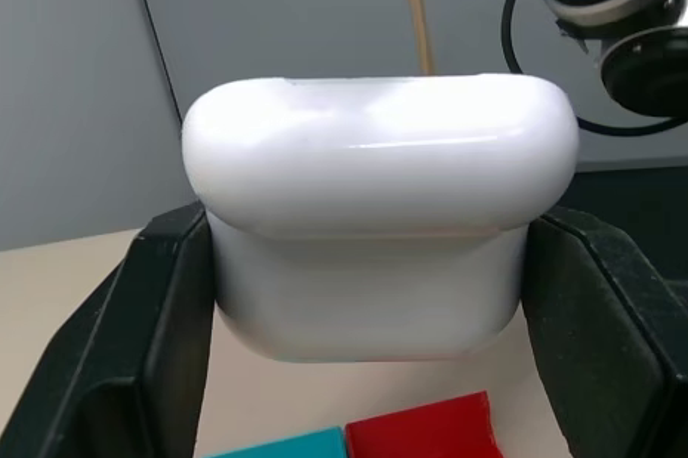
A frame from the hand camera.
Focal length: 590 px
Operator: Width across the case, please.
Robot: 4.6 centimeters
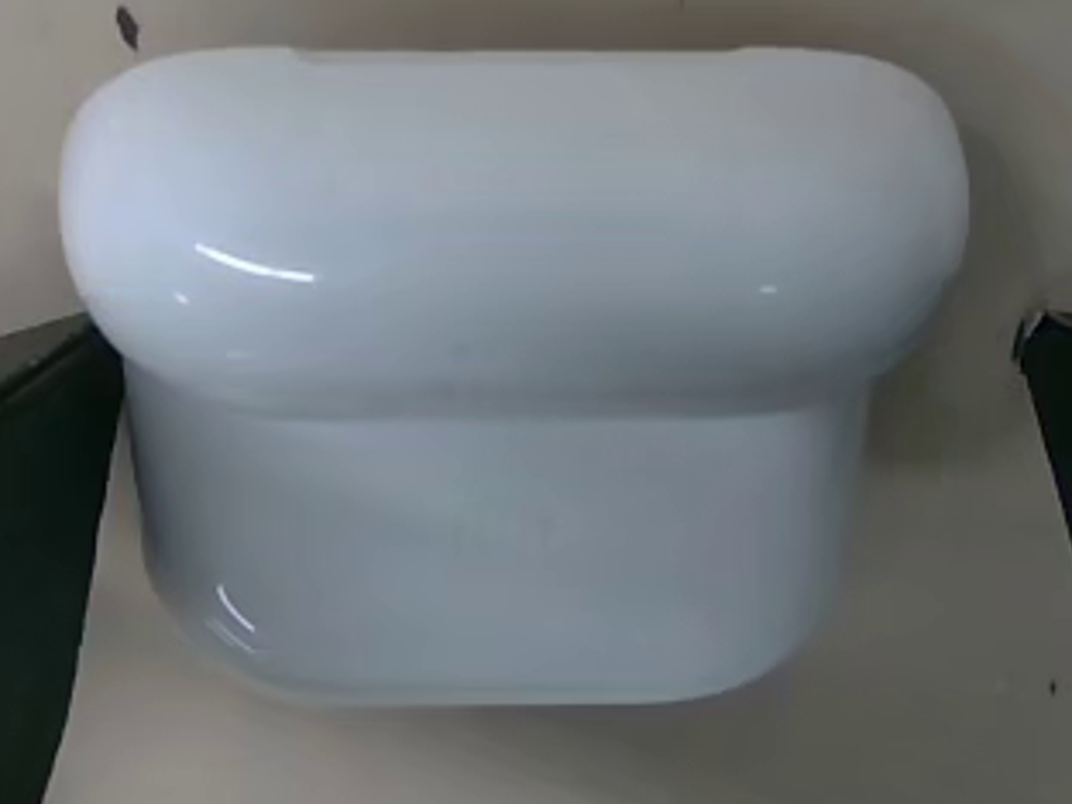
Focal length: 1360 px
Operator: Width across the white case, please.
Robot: 4.6 centimeters
